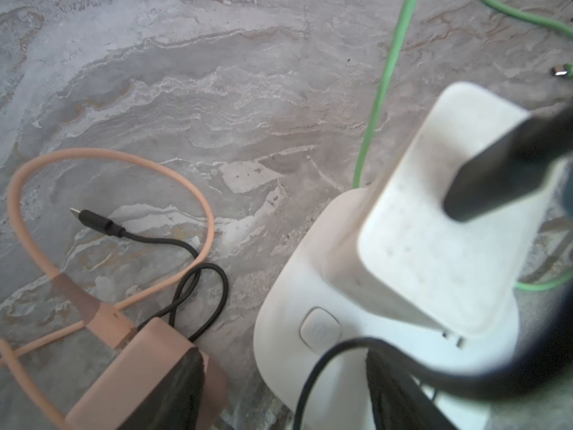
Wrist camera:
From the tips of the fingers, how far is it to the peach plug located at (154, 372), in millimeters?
Around 49 mm to the peach plug located at (154, 372).
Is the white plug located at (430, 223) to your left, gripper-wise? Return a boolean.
False
